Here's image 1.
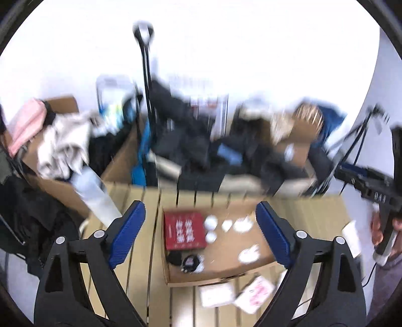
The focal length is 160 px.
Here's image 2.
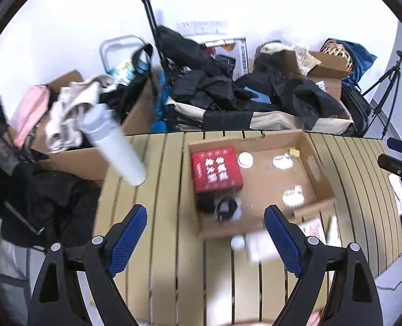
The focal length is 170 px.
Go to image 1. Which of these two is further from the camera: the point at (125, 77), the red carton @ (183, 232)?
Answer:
the point at (125, 77)
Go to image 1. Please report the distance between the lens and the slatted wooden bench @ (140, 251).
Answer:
35.2 cm
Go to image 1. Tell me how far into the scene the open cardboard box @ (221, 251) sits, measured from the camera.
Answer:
38.1 cm
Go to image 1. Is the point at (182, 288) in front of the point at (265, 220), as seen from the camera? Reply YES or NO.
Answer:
NO
